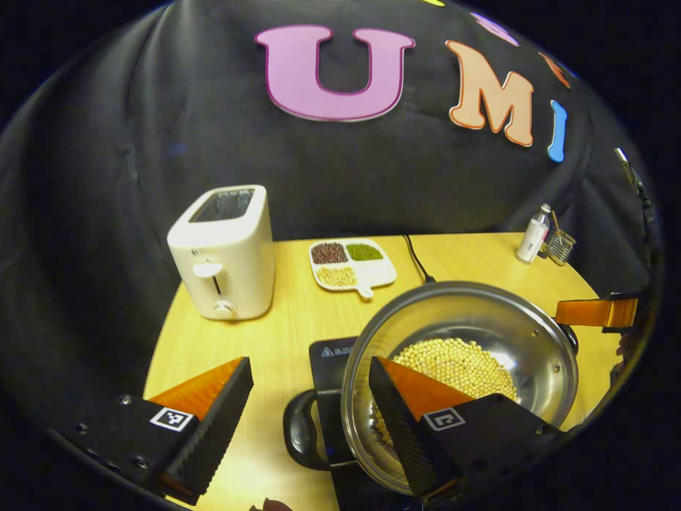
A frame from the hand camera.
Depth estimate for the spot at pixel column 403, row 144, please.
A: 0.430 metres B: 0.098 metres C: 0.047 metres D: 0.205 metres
A
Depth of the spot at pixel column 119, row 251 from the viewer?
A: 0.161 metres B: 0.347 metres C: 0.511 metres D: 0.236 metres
B
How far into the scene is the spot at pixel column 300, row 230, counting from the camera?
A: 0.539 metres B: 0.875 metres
A
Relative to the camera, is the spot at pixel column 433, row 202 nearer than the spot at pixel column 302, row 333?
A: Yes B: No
B
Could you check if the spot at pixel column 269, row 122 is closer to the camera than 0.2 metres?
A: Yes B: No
B
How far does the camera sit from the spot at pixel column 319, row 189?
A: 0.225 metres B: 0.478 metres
B
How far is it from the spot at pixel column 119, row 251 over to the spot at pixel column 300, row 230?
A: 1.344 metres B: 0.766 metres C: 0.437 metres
C
